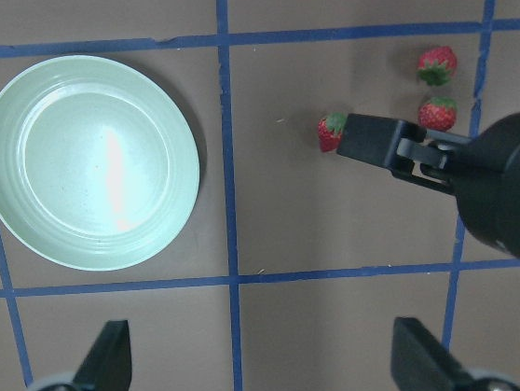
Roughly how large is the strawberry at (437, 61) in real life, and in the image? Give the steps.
True size ~ 3.1 cm
Edges: (437, 48), (437, 85)
Size in the image = 85 - 48 = 37 px
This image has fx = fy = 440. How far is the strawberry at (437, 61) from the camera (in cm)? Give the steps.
Distance from the camera = focal length * true size / size in the image = 440 * 3.1 / 37 = 36.9 cm
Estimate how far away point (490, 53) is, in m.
0.399
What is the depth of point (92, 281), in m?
0.458
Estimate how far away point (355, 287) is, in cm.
47.1
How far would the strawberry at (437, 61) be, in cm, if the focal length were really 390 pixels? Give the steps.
Distance from the camera = focal length * true size / size in the image = 390 * 3.1 / 37 = 32.7 cm
